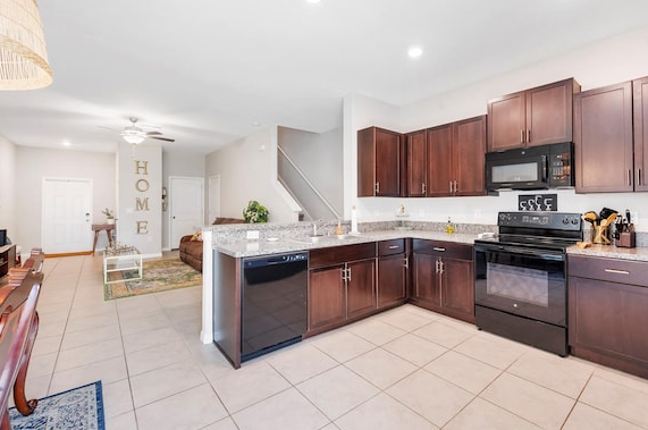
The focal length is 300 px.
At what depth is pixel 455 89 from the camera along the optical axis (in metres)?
3.90

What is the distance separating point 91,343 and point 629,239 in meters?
4.92

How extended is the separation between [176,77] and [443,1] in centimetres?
311

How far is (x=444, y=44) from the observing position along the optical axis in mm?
2880

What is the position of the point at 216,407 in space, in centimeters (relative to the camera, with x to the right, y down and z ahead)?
(-69, 125, 201)

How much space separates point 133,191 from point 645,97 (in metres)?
8.78

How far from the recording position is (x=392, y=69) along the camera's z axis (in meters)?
3.42

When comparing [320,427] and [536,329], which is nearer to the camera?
[320,427]

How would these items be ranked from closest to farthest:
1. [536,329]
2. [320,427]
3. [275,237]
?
[320,427]
[536,329]
[275,237]

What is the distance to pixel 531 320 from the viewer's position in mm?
2641

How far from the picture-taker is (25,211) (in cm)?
760

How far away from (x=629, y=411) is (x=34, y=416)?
12.2 feet

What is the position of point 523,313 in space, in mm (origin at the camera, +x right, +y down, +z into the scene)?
(1831, 901, 2691)

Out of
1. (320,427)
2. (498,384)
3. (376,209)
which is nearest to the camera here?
(320,427)

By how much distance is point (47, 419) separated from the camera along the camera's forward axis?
1.95 meters

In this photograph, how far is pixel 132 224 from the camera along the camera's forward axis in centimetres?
744

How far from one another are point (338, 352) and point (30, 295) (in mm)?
2128

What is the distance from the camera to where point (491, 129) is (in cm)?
319

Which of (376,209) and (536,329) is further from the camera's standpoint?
(376,209)

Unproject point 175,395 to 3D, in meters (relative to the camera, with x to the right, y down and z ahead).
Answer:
(-1.02, 1.24, 2.16)

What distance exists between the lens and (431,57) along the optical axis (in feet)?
10.3

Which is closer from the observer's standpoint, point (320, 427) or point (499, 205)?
point (320, 427)

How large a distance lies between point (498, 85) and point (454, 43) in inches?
40.8
